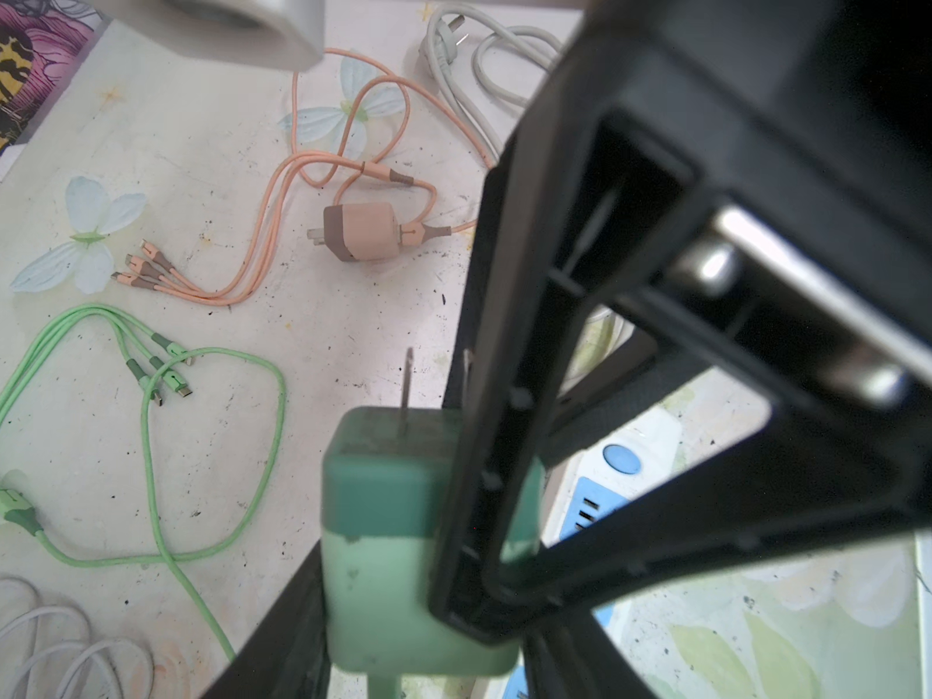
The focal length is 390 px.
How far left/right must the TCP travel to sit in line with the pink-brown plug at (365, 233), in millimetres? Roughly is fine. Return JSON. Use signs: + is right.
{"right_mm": -43}
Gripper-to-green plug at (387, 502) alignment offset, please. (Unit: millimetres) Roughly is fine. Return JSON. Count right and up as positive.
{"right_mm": -8, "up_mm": 32}
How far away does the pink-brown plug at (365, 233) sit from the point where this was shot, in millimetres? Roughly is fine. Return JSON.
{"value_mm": 258}
